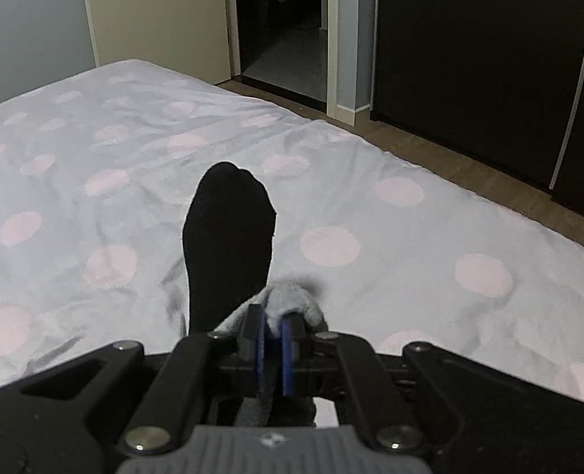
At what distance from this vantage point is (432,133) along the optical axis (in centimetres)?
175.7

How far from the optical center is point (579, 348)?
373 millimetres

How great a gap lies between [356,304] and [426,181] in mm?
272

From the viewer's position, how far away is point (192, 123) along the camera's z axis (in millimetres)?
781

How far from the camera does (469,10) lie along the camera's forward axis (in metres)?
1.322

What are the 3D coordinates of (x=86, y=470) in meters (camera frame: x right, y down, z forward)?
(-0.029, 0.034, 0.050)

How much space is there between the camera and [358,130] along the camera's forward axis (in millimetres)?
1936

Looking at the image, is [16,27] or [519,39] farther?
[16,27]

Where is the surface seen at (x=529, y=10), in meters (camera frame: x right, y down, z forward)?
(0.826, -0.759, 1.148)

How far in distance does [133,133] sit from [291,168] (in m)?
0.326

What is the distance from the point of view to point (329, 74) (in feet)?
6.263

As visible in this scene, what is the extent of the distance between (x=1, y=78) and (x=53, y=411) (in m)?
2.028

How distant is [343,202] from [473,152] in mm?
1307

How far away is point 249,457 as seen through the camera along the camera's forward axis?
0.187ft

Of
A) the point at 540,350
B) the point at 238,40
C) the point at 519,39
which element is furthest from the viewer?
the point at 238,40

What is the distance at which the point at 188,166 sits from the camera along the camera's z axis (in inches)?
25.88

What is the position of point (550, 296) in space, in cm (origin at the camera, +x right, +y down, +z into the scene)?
(30.5, 7.5, 43.6)

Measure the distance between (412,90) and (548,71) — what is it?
629mm

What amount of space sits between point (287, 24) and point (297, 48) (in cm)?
38.5

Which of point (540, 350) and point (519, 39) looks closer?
point (540, 350)

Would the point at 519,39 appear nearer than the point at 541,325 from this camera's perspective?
No

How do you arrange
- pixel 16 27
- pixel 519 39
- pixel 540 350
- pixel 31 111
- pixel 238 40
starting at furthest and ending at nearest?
pixel 238 40 > pixel 16 27 > pixel 519 39 > pixel 31 111 > pixel 540 350

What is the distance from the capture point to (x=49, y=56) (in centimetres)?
160.2
